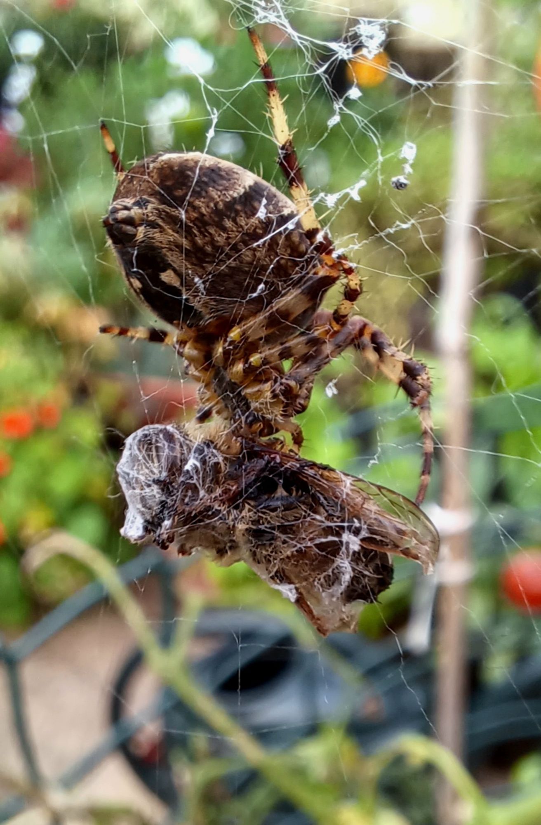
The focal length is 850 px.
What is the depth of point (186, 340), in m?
0.047
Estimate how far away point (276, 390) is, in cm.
4.5
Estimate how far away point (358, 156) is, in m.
0.055
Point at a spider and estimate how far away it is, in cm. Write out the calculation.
Pixel: (245, 283)
Edges: (104, 124), (417, 500)
Apparent size = sqrt((417 - 104)^2 + (500 - 124)^2) = 489 px
True size ≈ 2.6 cm
Depth = focal length * true size / apparent size = 850 * 2.6 / 489 = 4.5 cm
